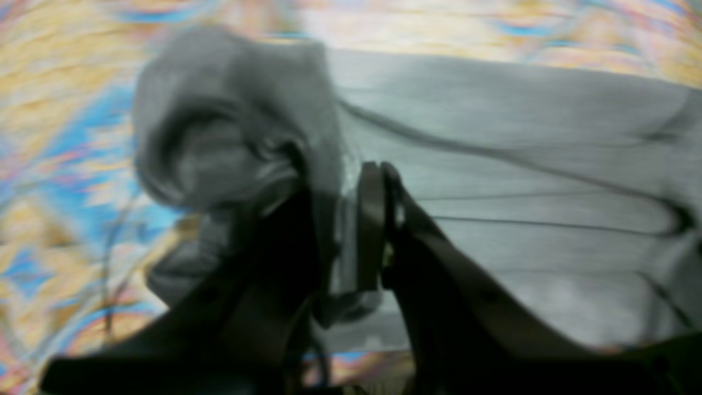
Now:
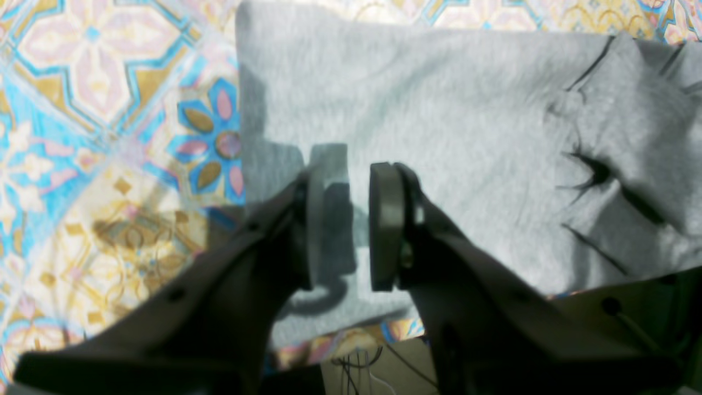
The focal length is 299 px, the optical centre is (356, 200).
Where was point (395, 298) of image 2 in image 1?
hidden
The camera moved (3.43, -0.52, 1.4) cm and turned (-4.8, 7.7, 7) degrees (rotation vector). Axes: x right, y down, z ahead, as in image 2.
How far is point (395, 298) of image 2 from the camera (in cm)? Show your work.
Match in image 1: hidden, so can't triangulate
Depth by eye ≈ 18.3 cm
